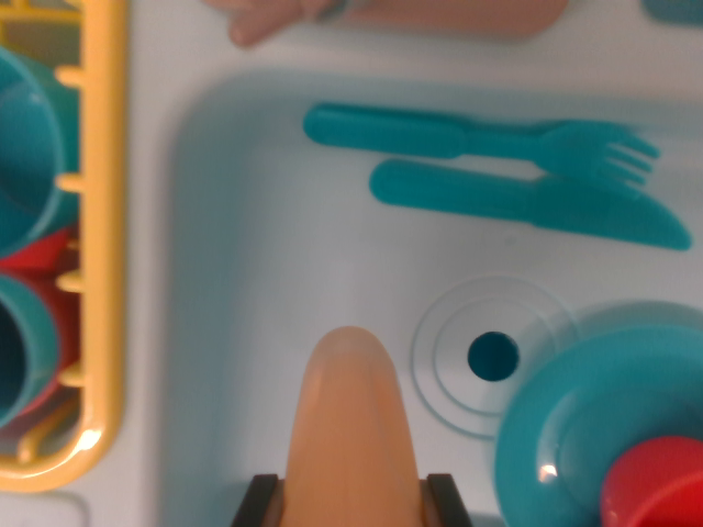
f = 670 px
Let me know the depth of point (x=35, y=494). About 18 cm
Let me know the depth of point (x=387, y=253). About 23 cm
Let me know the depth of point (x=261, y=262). About 23 cm
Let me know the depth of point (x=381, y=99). About 19 cm
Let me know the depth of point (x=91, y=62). About 16 cm
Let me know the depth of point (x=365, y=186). About 23 cm
